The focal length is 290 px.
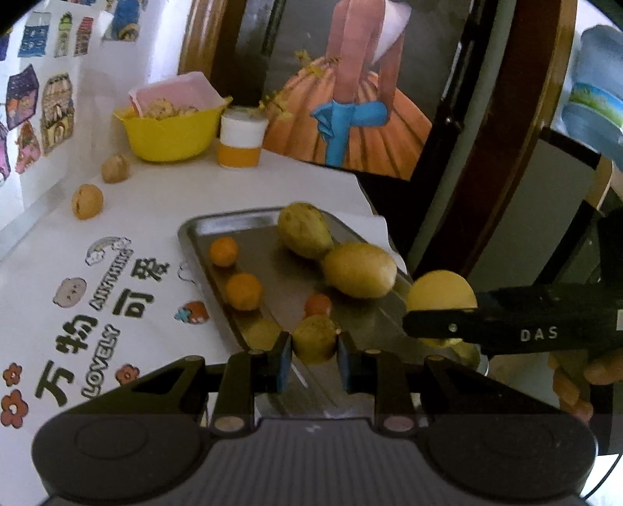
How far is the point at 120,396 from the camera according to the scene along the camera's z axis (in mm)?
62

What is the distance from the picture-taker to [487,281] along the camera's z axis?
0.753 metres

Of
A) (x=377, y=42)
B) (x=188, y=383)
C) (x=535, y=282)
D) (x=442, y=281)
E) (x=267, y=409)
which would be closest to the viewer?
(x=188, y=383)

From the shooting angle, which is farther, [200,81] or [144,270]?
[200,81]

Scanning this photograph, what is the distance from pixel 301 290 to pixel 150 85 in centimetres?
43.4

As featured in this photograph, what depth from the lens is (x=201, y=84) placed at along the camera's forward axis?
16.81 inches

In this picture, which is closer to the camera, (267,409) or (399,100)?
(267,409)

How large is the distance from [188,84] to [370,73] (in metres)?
0.570

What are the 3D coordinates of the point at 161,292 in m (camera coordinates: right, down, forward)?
(-0.132, 0.021, 0.227)

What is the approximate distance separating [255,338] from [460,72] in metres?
1.090

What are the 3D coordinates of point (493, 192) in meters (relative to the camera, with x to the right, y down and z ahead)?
(0.556, -0.237, 0.744)

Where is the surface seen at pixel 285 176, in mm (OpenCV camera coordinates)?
(-49, -165, 498)

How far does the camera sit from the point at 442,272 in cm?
20.2

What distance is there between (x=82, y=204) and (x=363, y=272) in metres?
0.329

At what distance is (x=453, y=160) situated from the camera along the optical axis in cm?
96.3

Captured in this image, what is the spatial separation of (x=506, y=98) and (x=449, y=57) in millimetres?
241

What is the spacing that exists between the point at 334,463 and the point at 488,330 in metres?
0.120

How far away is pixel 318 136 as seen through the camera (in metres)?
0.835

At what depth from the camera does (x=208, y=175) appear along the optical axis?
43.4cm

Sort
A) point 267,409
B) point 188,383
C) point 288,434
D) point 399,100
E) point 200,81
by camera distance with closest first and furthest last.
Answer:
point 288,434 < point 188,383 < point 267,409 < point 200,81 < point 399,100

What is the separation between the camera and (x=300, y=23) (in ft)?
1.918

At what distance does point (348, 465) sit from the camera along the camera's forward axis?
4.5 centimetres

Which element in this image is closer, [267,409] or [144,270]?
[267,409]
